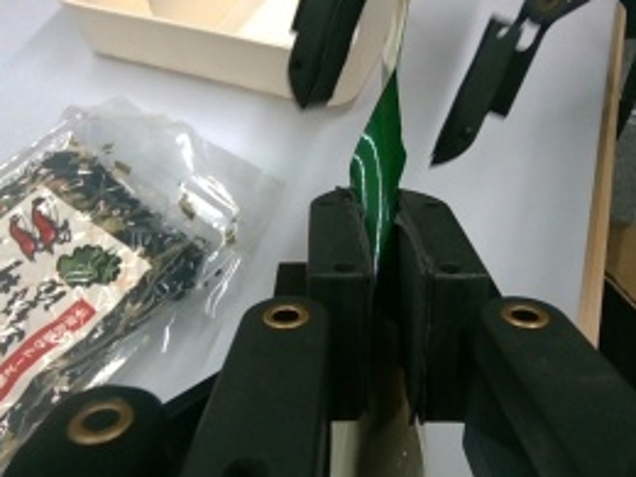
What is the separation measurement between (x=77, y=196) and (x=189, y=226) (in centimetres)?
7.3

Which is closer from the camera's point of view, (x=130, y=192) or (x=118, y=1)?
(x=130, y=192)

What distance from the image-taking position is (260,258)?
299mm

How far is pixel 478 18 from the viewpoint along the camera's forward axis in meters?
0.405

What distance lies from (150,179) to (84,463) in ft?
0.916

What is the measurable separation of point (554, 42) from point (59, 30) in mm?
377

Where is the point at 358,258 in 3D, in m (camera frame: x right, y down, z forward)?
(0.007, 0.003, 0.089)

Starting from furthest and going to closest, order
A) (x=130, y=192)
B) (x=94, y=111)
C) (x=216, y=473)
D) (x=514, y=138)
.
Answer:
(x=94, y=111) → (x=514, y=138) → (x=130, y=192) → (x=216, y=473)

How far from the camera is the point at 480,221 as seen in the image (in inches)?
11.92

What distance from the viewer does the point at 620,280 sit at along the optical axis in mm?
342

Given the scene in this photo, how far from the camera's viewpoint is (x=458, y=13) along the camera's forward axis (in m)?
0.410

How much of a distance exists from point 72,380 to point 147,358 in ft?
0.112

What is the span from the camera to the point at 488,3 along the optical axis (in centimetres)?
41.4

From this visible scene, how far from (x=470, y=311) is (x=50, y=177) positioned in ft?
1.012

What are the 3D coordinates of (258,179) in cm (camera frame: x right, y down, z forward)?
(-3.4, -3.3, 30.9)

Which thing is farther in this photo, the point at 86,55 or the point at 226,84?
the point at 86,55

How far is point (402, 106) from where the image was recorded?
1.173 feet

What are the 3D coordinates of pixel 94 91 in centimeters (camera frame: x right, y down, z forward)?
(-15.7, -10.3, 38.4)

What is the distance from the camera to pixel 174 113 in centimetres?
36.6

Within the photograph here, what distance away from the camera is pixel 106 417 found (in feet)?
0.203

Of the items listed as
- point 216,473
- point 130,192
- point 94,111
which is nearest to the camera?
point 216,473

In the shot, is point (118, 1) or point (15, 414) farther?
point (118, 1)

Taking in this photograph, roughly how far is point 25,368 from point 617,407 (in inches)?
10.29
